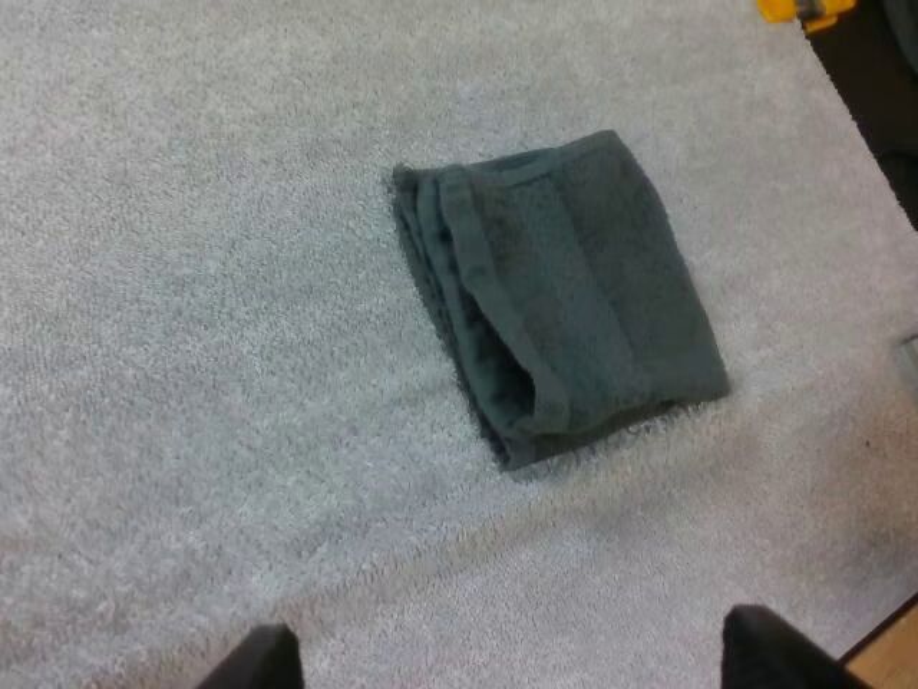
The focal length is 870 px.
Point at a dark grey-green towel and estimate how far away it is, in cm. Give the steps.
Position in the image: (575, 322)
Edges: (508, 156), (615, 427)
Apparent size = sqrt((615 - 508)**2 + (427 - 156)**2) = 291 px
True size ~ 15.3 cm
Distance from the camera = focal length * true size / apparent size = 870 * 15.3 / 291 = 45.7 cm
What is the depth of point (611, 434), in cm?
44.3
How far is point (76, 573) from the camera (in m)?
0.32
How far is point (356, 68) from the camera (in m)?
0.45
